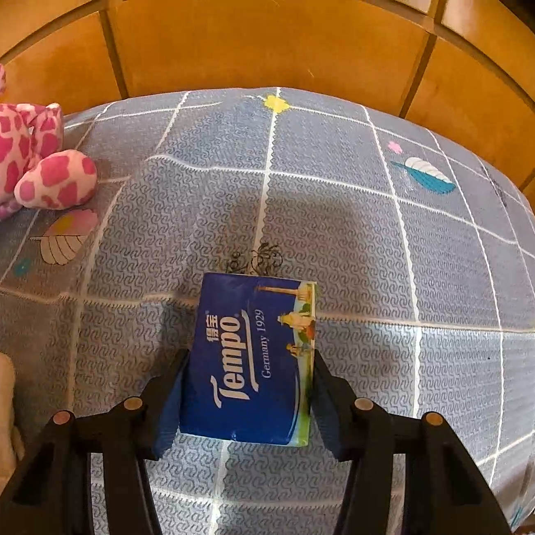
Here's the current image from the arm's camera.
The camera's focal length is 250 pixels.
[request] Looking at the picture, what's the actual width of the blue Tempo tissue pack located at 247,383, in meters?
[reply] 0.051 m or so.
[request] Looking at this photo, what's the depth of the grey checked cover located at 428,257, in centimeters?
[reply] 15.1 cm.
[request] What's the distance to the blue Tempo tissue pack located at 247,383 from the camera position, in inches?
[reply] I'd say 3.7 in.
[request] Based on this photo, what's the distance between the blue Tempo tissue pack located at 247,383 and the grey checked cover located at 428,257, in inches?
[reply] Roughly 6.1 in.
